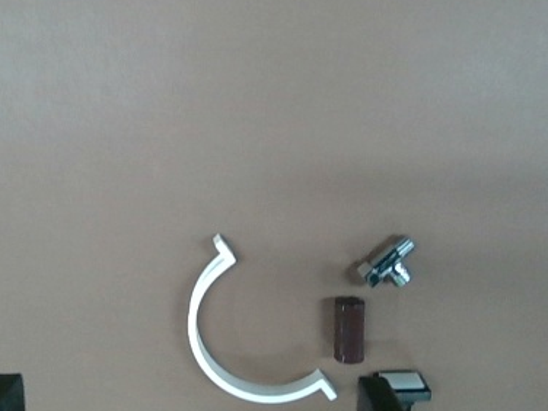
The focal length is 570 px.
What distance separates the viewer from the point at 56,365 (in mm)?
556

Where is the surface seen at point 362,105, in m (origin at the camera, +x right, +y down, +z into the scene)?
(0.083, -0.096, 0.548)

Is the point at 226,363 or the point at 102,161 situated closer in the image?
the point at 102,161

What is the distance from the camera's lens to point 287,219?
0.557 m

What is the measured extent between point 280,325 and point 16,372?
0.271 m

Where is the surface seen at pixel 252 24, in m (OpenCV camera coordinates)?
(-0.020, -0.170, 0.525)

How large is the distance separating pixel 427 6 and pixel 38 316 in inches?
18.99

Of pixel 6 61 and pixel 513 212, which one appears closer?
pixel 6 61

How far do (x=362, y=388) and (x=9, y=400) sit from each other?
0.090 meters

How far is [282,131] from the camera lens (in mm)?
544

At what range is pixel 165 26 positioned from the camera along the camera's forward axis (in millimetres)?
517

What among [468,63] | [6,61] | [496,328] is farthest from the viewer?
[496,328]

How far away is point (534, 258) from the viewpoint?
0.592 meters

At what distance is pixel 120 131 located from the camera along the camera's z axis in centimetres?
52.7

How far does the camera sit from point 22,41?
0.504 metres

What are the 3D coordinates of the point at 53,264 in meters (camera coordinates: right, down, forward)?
(-0.217, 0.058, 0.540)

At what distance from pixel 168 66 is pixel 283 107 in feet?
0.379

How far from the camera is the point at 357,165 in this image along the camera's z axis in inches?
21.90

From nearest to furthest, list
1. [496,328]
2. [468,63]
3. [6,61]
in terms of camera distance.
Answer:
[6,61] → [468,63] → [496,328]

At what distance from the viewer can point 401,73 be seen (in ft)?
1.794

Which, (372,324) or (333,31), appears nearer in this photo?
(333,31)

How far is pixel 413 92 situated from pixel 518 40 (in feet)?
0.365

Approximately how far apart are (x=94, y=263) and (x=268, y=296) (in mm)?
176
